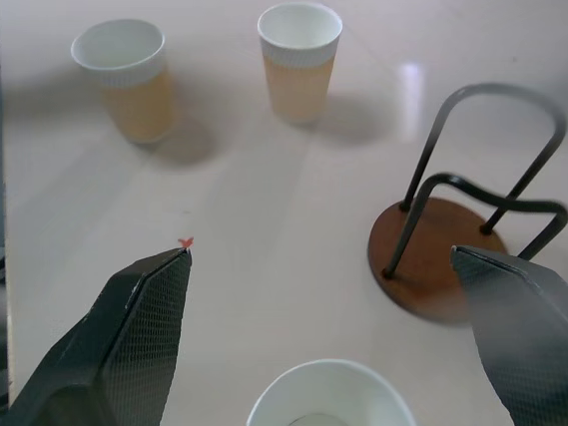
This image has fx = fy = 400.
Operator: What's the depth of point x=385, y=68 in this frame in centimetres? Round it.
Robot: It's about 43 cm away.
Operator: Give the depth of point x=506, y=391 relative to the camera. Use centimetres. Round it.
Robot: 8 cm or so.
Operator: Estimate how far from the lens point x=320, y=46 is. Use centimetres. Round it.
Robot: The camera is 32 cm from point x=320, y=46.
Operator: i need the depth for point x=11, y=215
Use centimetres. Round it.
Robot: About 32 cm.
